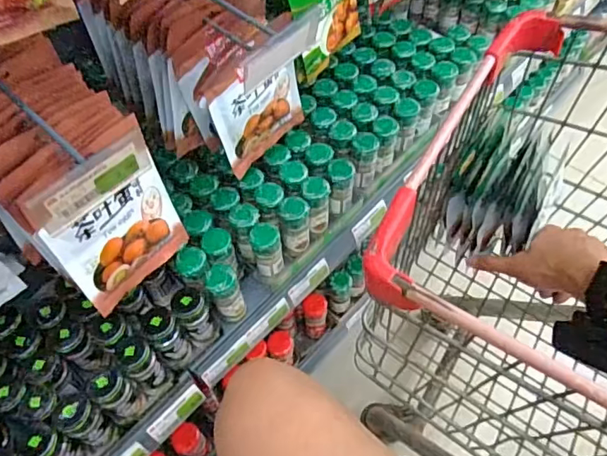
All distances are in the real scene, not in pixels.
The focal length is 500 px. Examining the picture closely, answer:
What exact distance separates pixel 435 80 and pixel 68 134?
570 millimetres

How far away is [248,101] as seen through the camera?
56.9 centimetres

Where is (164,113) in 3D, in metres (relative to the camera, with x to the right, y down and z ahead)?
(-0.167, -0.137, 0.599)

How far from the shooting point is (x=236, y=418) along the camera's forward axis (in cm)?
46.1

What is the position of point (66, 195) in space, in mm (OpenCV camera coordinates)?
(-180, -25, 380)

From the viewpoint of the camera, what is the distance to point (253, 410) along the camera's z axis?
45.8 centimetres

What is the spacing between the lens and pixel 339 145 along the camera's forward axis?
76.4cm

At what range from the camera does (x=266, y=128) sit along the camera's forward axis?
632 millimetres

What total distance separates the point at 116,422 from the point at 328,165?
1.419 feet

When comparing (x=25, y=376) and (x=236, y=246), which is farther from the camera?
(x=236, y=246)

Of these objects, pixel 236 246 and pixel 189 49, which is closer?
pixel 189 49

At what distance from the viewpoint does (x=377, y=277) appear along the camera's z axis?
37.3 centimetres

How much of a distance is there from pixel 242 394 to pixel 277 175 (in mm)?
330

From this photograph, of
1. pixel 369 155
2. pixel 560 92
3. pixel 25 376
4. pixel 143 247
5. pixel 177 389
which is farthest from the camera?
pixel 560 92

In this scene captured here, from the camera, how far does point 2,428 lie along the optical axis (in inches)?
21.82

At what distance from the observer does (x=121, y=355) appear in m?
0.58

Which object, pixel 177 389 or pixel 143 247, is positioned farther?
pixel 177 389

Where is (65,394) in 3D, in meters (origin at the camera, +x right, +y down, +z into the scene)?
(-0.282, 0.196, 0.592)

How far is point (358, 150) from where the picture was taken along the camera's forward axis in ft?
2.40

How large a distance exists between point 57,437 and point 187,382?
0.551ft

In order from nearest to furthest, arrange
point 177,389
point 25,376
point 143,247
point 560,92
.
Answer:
point 143,247, point 25,376, point 177,389, point 560,92

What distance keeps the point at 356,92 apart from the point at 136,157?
463 millimetres
